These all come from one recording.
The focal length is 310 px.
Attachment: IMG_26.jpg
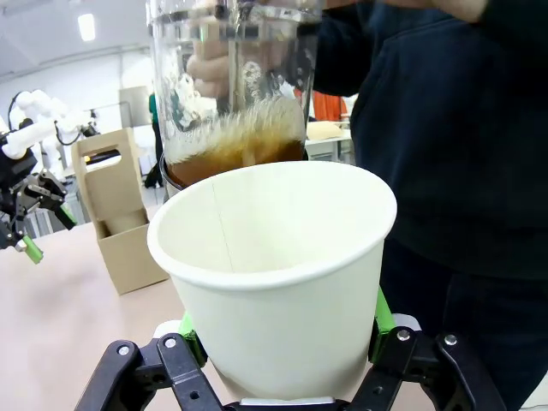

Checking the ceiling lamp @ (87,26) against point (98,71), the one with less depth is the ceiling lamp @ (87,26).
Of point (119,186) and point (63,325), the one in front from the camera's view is point (63,325).
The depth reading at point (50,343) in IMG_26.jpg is 0.302 meters.
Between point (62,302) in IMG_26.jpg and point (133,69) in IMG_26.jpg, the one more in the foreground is point (62,302) in IMG_26.jpg.
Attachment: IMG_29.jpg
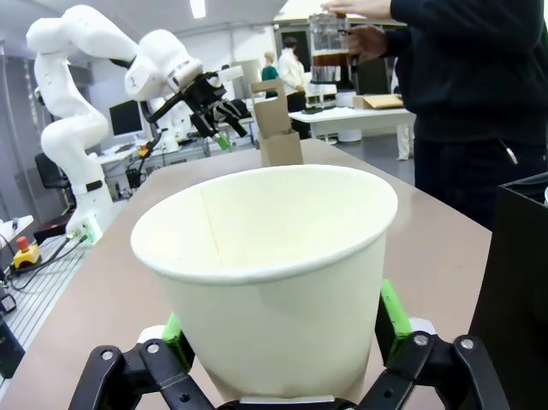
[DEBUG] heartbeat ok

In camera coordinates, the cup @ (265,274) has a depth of 0.068 meters.
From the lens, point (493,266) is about 0.152 meters away.
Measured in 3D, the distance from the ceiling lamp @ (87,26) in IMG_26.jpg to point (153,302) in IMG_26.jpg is 4.480 meters.
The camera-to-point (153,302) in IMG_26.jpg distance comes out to 0.393 meters.
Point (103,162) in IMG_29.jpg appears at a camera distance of 2.120 meters.
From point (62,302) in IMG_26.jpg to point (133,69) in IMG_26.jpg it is 6.110 meters.
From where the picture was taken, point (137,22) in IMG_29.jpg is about 3.939 meters away.
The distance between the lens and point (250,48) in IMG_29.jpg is 5.841 meters.
